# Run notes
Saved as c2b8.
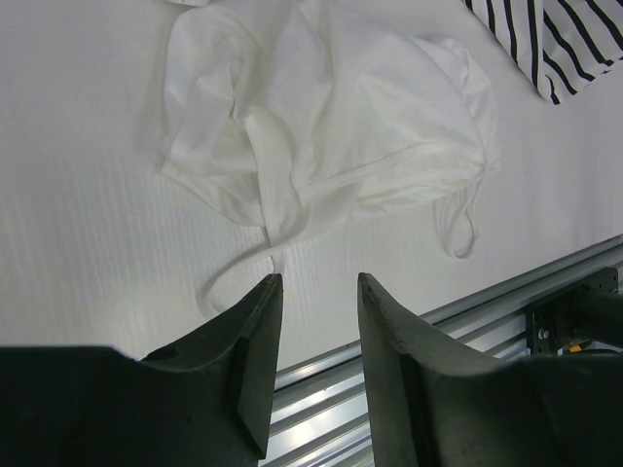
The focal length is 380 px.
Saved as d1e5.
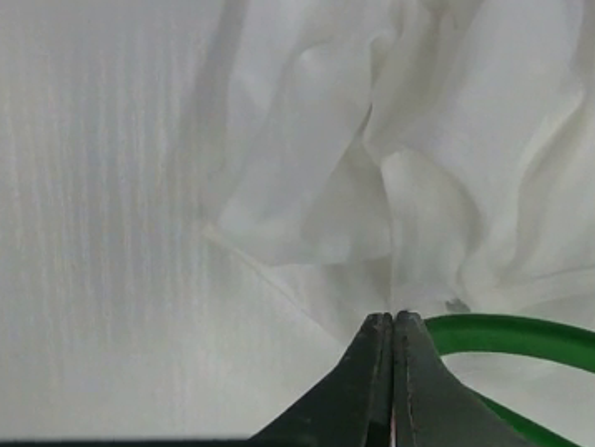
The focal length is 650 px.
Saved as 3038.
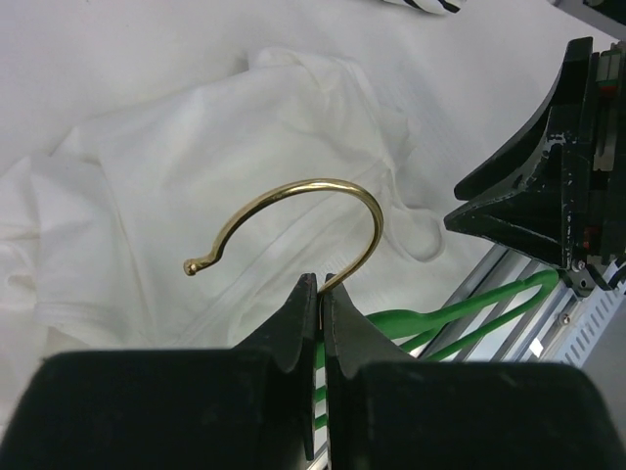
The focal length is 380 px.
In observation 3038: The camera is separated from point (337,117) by 0.26m.
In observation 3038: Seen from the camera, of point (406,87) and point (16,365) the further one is point (406,87).
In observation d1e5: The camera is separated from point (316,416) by 0.09m.
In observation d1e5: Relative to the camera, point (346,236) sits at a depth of 0.18m.
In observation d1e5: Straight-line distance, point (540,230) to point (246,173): 0.10m.
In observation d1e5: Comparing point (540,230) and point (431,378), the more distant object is point (540,230).
